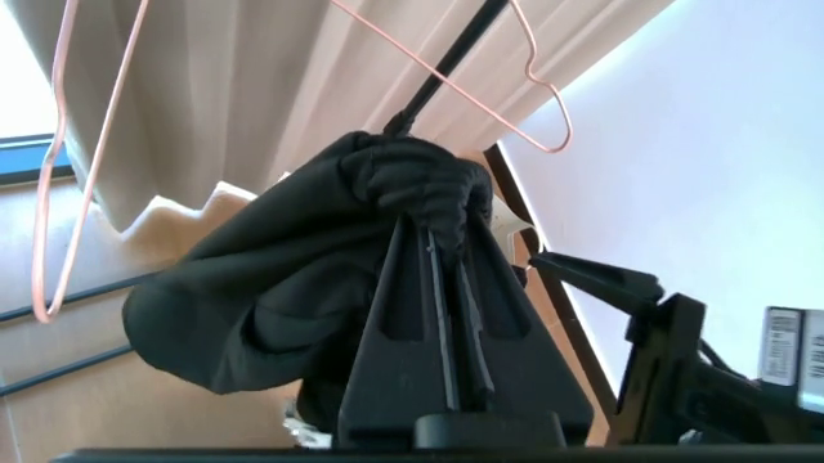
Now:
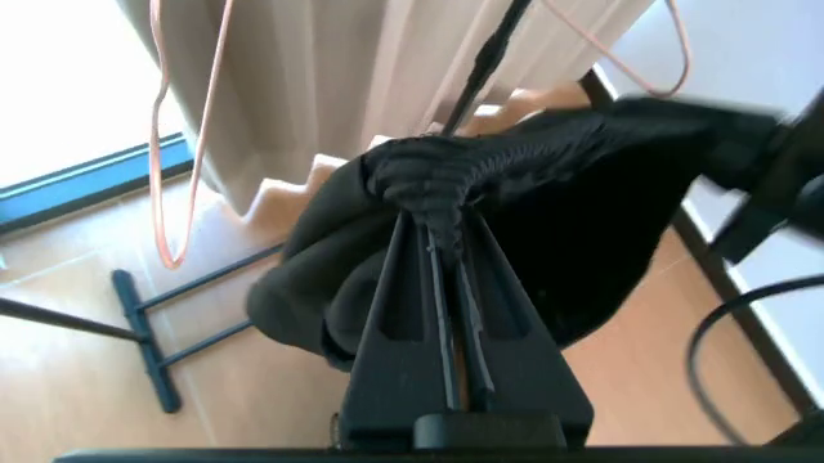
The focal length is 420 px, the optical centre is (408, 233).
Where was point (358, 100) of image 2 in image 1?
[271, 137]
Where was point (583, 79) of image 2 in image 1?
[488, 151]
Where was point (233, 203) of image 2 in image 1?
[112, 218]
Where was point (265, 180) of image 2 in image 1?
[156, 198]
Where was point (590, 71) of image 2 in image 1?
[494, 145]
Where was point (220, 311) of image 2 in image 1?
[74, 341]
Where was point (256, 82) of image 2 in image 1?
[162, 102]
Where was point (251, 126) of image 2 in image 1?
[149, 143]
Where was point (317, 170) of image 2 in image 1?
[217, 197]
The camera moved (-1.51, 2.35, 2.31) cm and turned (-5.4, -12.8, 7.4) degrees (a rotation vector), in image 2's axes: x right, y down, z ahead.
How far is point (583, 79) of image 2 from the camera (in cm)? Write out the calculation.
In image 1: (488, 151)
Lens distortion: small
Without the rotation = (488, 151) rotated by (5.4, 12.8, -7.4) degrees = (579, 85)
Disparity in y = 85 - 79 = 6 px, too small to triangulate
Estimated depth ≈ 168.0 cm
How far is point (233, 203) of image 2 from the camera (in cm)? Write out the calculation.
In image 1: (112, 218)
Lens distortion: small
Without the rotation = (112, 218) rotated by (5.4, 12.8, -7.4) degrees = (232, 211)
Disparity in y = 211 - 203 = 8 px, too small to triangulate
Estimated depth ≈ 110.5 cm
